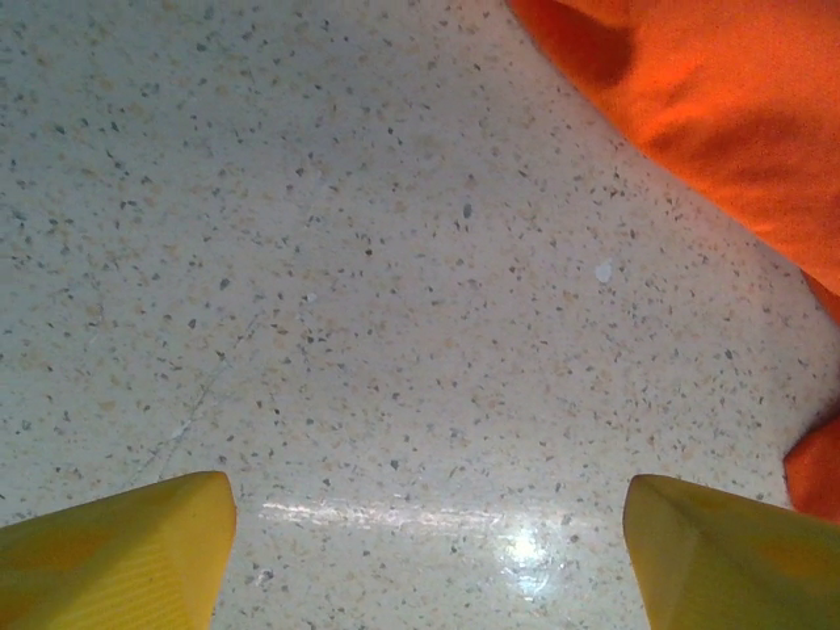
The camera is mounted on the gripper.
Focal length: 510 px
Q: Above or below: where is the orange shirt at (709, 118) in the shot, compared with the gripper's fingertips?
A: Above.
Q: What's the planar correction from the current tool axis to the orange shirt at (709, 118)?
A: Right by 10.3 centimetres, up by 5.2 centimetres.
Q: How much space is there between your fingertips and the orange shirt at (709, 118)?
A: Approximately 17.7 centimetres.
